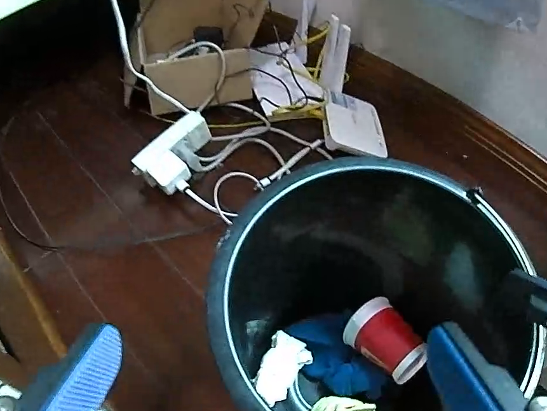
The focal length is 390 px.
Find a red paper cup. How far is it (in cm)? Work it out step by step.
Pixel: (386, 340)
Edge pixels: (367, 359), (407, 322)
Span in pixels = sqrt((407 - 367)^2 + (359 - 322)^2) = 54 px
True span ≈ 5.7 cm
Depth = focal length * true span / span in pixels = 390 * 5.7 / 54 = 41.2 cm
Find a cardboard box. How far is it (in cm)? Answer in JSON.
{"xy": [192, 63], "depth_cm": 63.8}
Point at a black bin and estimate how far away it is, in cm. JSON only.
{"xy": [230, 292], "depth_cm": 24.9}
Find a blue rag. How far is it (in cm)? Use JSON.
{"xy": [338, 356], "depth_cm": 41.7}
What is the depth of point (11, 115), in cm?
70.8
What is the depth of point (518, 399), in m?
0.070
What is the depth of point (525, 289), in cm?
14.9
